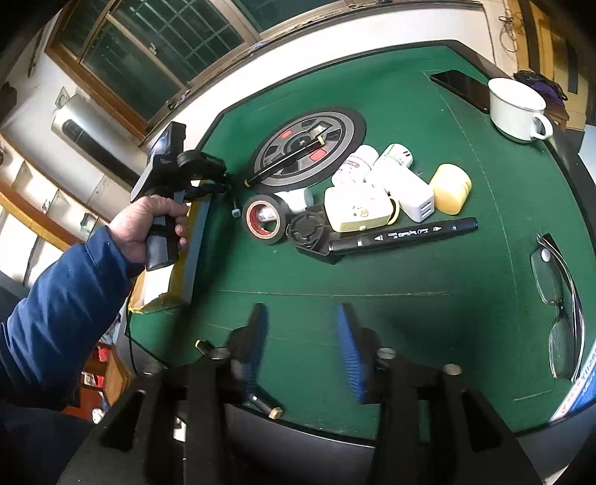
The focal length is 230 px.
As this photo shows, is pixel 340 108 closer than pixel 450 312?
No

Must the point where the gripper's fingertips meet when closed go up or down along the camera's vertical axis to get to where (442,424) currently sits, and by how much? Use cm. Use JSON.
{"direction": "down", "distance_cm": 1.9}

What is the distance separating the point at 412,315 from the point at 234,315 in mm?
202

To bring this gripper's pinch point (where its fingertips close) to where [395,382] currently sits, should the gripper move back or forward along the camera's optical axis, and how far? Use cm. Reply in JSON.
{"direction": "back", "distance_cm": 6.5}

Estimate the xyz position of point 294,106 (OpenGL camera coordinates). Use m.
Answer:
(-0.013, 0.337, -0.452)

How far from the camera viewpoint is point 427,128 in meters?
0.248

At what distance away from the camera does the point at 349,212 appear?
20.4cm

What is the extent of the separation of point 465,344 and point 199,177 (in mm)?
375

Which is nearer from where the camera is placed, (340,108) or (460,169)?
(460,169)

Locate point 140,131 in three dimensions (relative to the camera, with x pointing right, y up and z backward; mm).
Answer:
(-1411, 1068, -1435)

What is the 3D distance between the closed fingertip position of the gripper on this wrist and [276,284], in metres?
0.132

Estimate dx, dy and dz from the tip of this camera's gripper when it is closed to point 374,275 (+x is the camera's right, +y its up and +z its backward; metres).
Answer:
(0.068, 0.016, -0.078)

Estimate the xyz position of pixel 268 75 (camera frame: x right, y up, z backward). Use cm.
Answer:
(-19.8, 107.9, -107.8)

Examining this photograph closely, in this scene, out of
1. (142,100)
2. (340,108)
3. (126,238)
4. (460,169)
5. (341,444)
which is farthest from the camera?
(142,100)

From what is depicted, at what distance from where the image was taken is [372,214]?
8.02 inches

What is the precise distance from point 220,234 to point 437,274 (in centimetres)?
31.2

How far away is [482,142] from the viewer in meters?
0.196

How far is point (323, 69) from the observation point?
1.675ft

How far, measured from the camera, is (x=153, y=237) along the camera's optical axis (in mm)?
224

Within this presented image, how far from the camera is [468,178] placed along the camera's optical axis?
0.171 m

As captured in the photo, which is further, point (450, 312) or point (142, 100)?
point (142, 100)

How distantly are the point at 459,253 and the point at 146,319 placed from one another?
0.519 metres

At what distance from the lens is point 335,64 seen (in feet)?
1.615

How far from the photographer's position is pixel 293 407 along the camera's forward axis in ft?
0.604

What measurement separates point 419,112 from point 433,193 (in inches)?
7.64

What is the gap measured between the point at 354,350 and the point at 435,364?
4.52 inches

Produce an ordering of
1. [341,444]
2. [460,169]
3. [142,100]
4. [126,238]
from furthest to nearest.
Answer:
[142,100] > [126,238] > [460,169] > [341,444]
